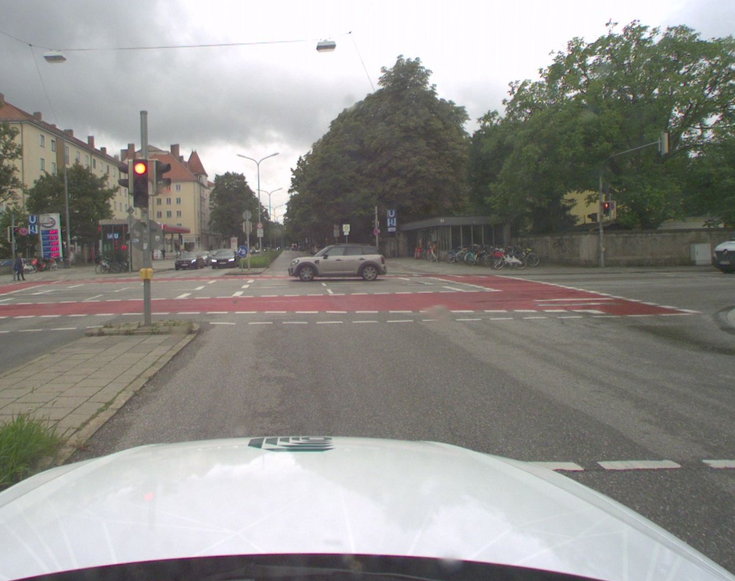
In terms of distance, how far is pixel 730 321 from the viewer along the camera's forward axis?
10.6 meters

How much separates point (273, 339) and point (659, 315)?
7.82 metres

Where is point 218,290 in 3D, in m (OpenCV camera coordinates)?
(-5.47, 0.01, 18.04)

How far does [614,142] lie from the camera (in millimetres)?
28671

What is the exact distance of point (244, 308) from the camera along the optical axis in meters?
12.5

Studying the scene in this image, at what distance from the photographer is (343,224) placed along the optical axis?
48.9 m

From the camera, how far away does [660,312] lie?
39.0 feet

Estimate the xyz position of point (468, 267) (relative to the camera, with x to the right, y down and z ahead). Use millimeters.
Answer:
(5453, -1363, 30242)

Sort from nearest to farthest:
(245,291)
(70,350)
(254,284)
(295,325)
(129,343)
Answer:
(70,350), (129,343), (295,325), (245,291), (254,284)

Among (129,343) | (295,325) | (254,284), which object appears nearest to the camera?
(129,343)

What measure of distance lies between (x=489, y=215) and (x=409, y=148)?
14.0 m

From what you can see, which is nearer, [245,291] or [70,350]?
[70,350]

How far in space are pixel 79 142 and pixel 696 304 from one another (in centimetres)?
8007

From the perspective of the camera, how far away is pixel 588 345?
8239mm

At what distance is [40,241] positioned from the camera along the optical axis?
4130 cm

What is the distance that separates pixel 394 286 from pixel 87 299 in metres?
10.5

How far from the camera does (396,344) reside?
8.14m

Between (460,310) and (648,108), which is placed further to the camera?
(648,108)

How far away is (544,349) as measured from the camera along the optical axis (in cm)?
797

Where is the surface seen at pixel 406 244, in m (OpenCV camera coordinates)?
(3.25, -4.28, 47.95)

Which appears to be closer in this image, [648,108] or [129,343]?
[129,343]

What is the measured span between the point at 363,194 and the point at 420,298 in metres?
32.7

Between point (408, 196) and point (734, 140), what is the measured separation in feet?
77.2
